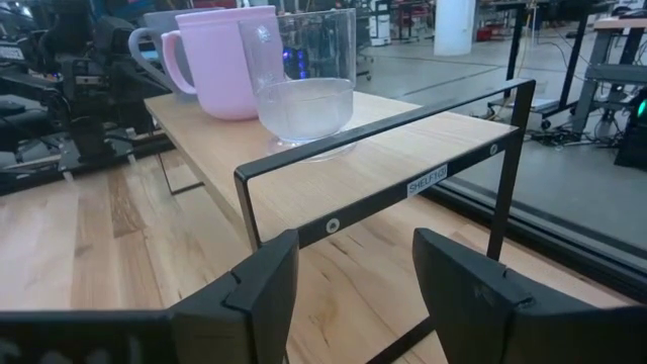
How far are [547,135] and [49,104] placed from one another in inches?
124.21

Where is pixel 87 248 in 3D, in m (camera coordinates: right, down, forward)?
(-0.294, 0.080, 0.401)

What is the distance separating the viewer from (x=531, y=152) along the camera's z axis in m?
2.542

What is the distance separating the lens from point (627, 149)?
2202mm

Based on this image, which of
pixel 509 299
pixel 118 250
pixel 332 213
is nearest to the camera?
pixel 509 299

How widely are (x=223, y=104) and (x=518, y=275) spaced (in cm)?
26.7

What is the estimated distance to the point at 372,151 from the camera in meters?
0.212

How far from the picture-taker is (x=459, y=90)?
3.845 m

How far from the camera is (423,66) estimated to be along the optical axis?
190.68 inches

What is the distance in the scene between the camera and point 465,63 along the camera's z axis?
186.69 inches

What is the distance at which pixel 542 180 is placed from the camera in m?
2.153

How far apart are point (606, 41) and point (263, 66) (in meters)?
3.065

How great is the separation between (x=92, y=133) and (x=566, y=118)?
3553 mm

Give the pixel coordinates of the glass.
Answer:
(304, 81)

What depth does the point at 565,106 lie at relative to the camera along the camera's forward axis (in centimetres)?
288.5

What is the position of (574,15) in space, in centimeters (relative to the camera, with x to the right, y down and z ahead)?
(197.2, -132.4, 255.6)

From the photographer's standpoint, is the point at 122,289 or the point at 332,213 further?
the point at 122,289

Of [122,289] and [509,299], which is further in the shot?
[122,289]
